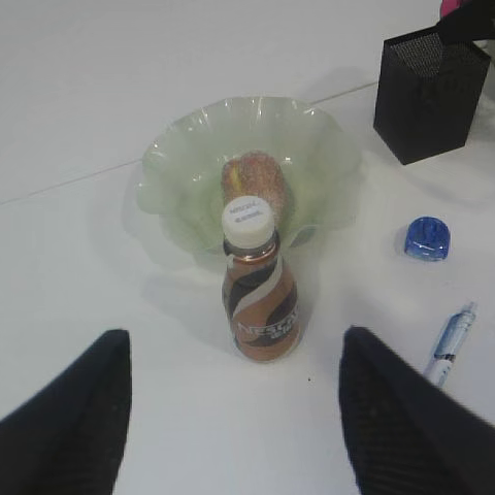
the coffee bottle at (261, 290) lateral position vs fingertips: 2.0 cm to the right
end effector advance needed to reach the coffee bottle at (261, 290): 20.5 cm
